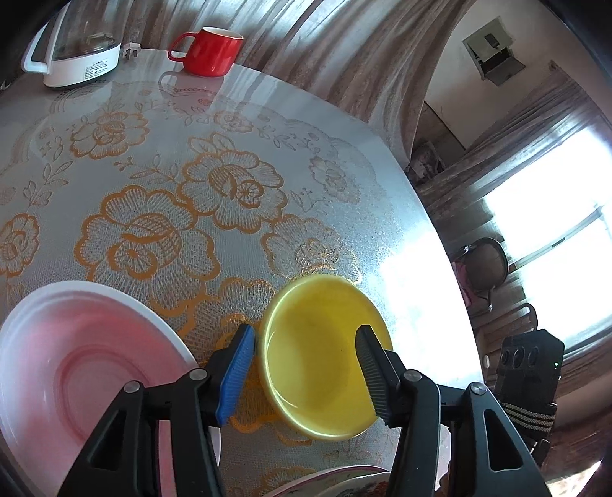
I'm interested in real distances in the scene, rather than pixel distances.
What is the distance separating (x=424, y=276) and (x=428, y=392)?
325mm

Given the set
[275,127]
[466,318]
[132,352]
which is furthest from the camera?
[466,318]

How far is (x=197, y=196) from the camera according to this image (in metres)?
0.179

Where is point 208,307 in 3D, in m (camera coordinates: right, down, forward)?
(-0.064, 0.027, 0.148)

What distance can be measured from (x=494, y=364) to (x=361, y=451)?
2107mm

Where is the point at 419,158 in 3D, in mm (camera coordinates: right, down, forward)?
(1166, -1096, 1981)

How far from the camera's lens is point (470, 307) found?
5.009 feet

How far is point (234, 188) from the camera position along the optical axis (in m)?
0.206

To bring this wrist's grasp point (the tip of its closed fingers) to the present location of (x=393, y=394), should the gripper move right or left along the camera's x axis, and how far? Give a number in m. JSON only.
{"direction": "right", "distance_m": 0.032}

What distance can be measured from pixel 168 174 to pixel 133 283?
103mm

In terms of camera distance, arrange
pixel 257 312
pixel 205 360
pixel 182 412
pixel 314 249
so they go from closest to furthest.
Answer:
pixel 182 412 → pixel 205 360 → pixel 257 312 → pixel 314 249

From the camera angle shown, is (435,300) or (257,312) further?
(435,300)

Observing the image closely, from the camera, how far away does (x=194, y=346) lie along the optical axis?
13.1 cm

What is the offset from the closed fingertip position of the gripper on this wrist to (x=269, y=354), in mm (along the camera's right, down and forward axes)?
(-23, 26, 23)

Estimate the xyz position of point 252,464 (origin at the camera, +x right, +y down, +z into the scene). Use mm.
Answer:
(-33, 130, 111)

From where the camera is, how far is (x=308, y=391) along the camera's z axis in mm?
156

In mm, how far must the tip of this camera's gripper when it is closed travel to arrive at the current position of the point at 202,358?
67

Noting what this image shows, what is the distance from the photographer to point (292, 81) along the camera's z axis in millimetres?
1136

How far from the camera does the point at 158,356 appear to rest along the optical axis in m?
0.088

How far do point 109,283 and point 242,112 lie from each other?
0.279 meters

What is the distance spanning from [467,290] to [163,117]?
6.824 ft

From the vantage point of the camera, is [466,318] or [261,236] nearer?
[261,236]

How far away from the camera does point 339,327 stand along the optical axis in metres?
0.185

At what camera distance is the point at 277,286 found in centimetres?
18.7

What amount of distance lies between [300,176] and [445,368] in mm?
339

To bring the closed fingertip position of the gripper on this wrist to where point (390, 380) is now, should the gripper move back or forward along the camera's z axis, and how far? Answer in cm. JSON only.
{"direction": "back", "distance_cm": 5.4}

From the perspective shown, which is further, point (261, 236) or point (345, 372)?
point (261, 236)
